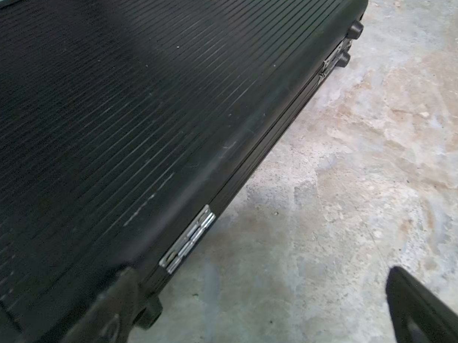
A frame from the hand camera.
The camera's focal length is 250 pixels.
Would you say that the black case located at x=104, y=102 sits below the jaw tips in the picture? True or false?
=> false
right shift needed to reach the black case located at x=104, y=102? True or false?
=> false
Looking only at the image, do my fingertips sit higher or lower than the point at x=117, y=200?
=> lower
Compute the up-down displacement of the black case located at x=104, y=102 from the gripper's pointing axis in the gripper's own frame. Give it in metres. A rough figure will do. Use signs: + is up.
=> +0.04
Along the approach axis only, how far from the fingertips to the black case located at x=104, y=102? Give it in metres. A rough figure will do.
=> 0.08
